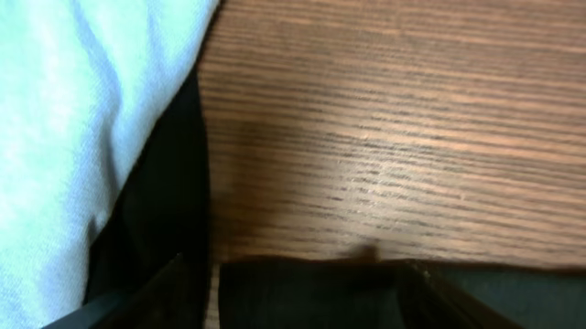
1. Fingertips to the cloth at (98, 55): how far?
9 cm
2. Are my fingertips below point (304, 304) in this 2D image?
no
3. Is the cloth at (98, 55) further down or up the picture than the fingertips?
up
